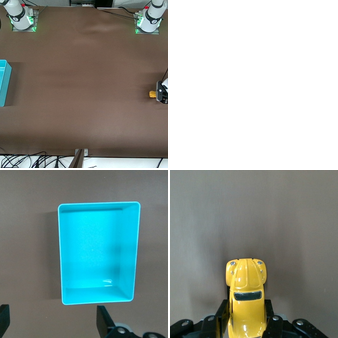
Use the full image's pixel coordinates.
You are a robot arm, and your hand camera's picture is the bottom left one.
Q: By how much should the gripper move forward to bring its tips level with the bin at (98, 252)? Roughly is fine.
A: ~39cm.
Q: Which way should I jog the tool to line it up with the bin at (98, 252), left or right?
A: Right.
